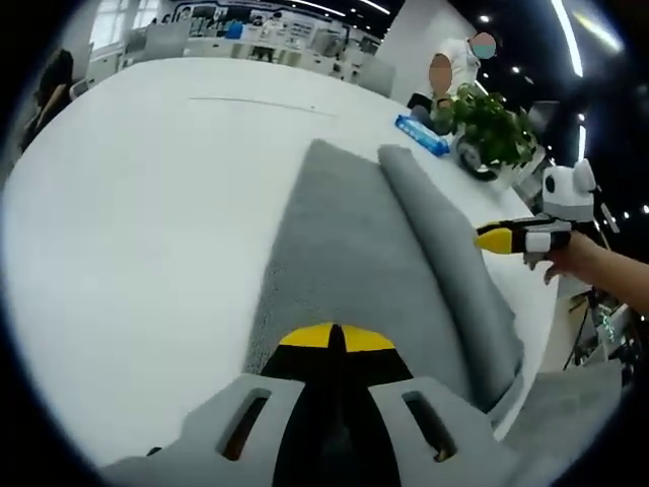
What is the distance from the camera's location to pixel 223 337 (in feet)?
0.314

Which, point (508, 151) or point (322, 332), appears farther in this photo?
point (508, 151)

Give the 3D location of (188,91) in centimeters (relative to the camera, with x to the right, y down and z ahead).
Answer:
(-27.3, -27.0, 26.7)

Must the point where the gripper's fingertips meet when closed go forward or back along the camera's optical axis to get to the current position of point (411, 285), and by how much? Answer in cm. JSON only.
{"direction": "forward", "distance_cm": 3.4}

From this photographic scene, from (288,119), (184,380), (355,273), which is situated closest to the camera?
(184,380)

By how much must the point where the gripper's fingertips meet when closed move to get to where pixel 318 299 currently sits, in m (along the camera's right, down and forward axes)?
(-0.006, -0.011, 0.003)

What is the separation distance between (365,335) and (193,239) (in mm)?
122

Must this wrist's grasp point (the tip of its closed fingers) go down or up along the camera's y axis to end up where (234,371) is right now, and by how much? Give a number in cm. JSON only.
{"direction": "down", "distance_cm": 2.0}

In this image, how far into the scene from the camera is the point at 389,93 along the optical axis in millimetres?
1800

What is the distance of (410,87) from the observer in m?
2.505

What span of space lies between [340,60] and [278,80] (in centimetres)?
292.1

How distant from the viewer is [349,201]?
201 mm

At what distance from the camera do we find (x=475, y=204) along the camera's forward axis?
0.399m

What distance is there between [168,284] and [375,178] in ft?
0.778

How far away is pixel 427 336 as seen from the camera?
5.16 inches

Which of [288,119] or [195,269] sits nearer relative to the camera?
[195,269]

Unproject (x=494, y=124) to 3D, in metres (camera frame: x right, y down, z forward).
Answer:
(0.474, -0.326, 0.434)

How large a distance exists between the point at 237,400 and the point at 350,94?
78.9 centimetres

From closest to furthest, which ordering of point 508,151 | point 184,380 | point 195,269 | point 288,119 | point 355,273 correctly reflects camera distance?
1. point 184,380
2. point 195,269
3. point 355,273
4. point 288,119
5. point 508,151

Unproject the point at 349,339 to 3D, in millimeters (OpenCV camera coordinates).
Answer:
(7, 47, 89)

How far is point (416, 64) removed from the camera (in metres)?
2.276

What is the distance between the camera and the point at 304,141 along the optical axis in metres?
0.262

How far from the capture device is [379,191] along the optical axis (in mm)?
233

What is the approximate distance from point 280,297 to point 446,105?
0.704 metres

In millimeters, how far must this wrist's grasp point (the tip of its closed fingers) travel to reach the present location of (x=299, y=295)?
23

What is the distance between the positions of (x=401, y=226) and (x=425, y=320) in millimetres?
94
